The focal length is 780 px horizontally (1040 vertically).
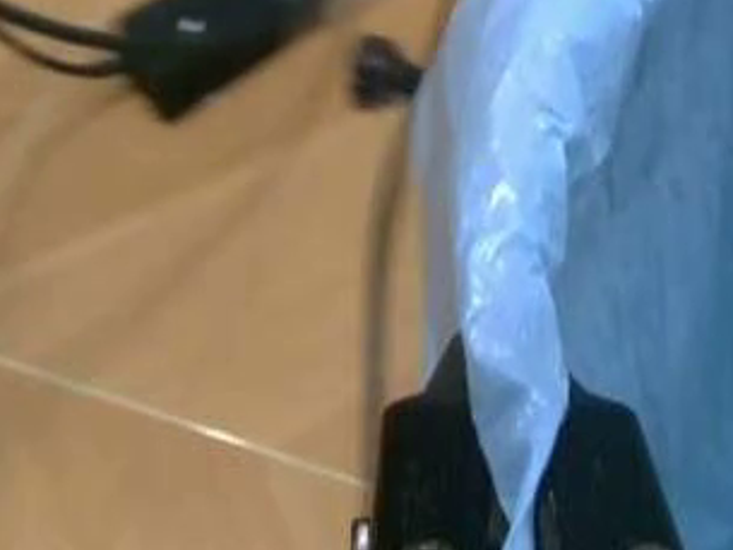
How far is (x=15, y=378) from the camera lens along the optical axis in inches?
15.15

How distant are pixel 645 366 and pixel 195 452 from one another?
0.800 ft

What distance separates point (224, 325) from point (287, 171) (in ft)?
0.29

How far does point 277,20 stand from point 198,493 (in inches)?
9.82

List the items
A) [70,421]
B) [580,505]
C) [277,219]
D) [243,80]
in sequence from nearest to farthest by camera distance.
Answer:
[580,505], [70,421], [277,219], [243,80]

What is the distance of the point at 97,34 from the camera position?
48.6 centimetres

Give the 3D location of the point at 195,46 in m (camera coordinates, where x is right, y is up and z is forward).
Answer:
(-0.099, 0.100, 0.484)

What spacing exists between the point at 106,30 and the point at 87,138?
74 millimetres

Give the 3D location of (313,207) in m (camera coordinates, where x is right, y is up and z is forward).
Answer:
(-0.027, 0.027, 0.440)

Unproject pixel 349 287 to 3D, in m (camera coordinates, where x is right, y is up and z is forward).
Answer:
(-0.007, -0.005, 0.412)

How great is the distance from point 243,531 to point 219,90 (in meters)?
0.22

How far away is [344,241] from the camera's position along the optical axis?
42.9cm

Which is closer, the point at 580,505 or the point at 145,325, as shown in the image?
the point at 580,505

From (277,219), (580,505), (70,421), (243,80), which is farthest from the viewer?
(243,80)

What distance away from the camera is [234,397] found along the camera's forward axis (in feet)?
1.24

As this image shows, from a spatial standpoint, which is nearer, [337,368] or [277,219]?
[337,368]

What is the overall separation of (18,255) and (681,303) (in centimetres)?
35.6

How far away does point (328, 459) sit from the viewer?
36.2 centimetres

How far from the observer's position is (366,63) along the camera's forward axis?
1.632 ft

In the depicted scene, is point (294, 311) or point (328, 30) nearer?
point (294, 311)

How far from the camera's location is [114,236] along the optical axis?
1.406 ft

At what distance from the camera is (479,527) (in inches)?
3.84

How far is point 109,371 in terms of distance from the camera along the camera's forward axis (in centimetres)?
38.7
